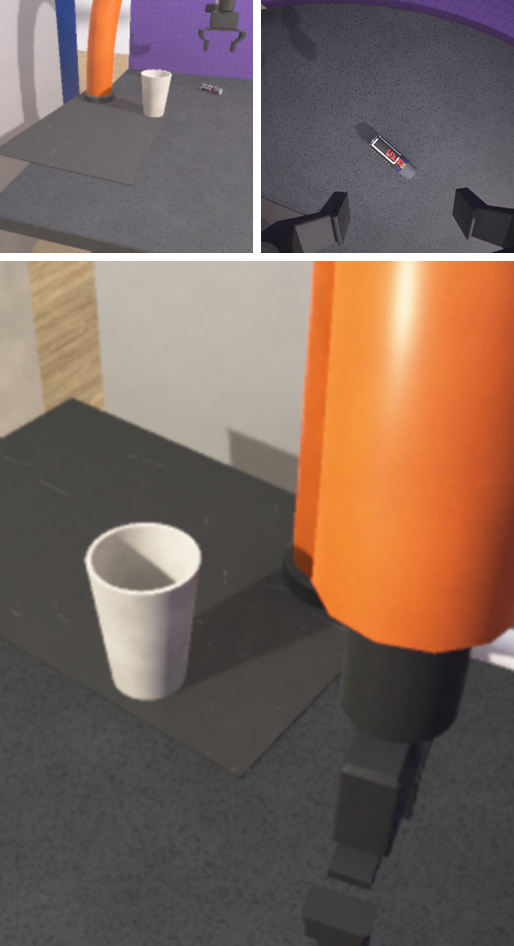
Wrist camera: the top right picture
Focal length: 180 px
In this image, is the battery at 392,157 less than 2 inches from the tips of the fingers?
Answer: no
